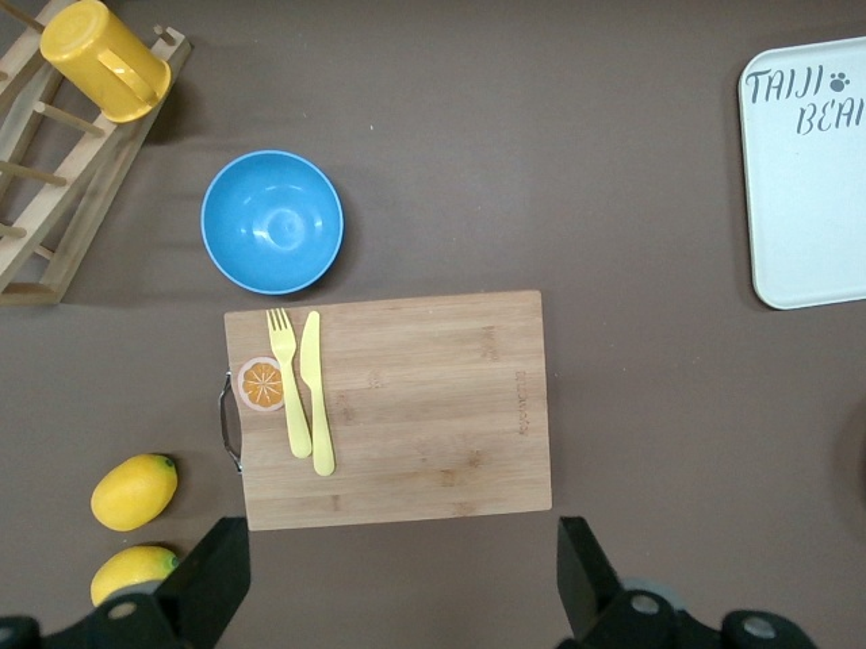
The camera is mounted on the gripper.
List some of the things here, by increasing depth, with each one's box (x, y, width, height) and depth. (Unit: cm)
- yellow mug: [41, 0, 131, 123]; 41.4 cm
- yellow lemon: [91, 454, 86, 77]; 51.8 cm
- yellow lemon: [91, 546, 88, 60]; 52.8 cm
- blue bowl: [202, 150, 142, 145]; 53.3 cm
- wooden mug rack: [0, 0, 191, 306]; 53.5 cm
- yellow fork: [267, 308, 46, 150]; 53.9 cm
- white tray: [739, 38, 127, 270]; 54.3 cm
- yellow knife: [299, 311, 37, 165]; 54.4 cm
- wooden cutting board: [225, 291, 326, 239]; 55.2 cm

